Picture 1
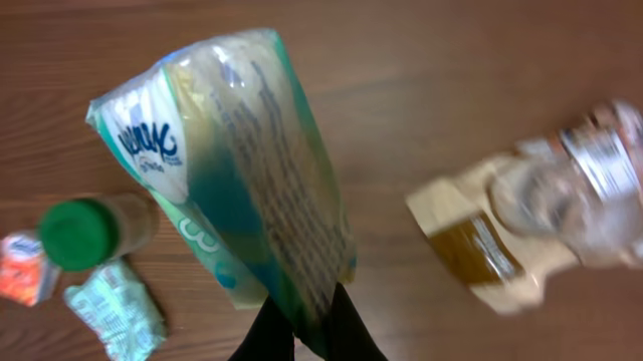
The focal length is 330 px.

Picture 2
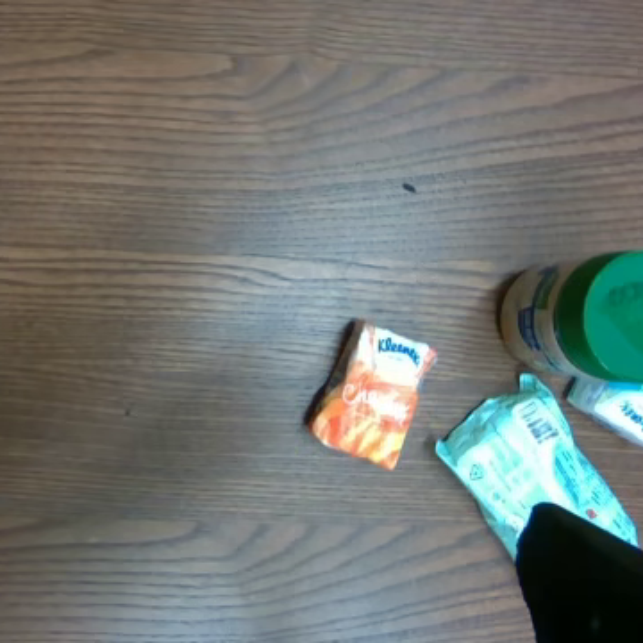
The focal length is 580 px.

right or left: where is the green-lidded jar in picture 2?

right

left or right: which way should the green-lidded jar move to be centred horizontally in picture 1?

right

